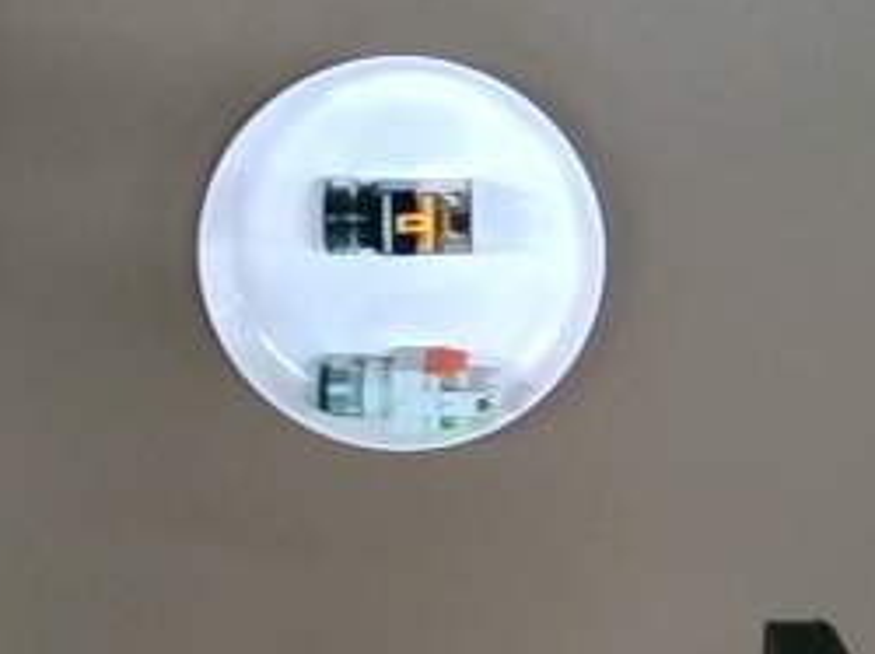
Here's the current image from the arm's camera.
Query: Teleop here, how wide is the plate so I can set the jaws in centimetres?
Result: 18.4 cm.
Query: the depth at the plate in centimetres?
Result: 63.3 cm.
